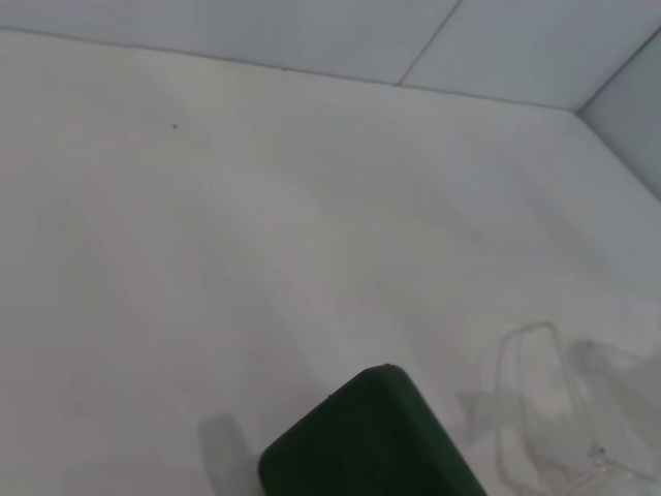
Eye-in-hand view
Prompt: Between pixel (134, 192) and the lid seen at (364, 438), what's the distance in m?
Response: approximately 0.164 m

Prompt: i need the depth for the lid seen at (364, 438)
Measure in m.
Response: approximately 0.202 m

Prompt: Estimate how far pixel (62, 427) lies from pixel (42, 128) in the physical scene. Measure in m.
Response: approximately 0.148 m

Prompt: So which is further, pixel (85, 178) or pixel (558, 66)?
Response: pixel (558, 66)

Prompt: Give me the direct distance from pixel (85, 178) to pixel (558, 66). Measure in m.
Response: approximately 0.530 m

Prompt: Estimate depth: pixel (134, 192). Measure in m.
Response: approximately 0.296 m

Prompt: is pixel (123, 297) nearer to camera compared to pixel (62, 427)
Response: nope

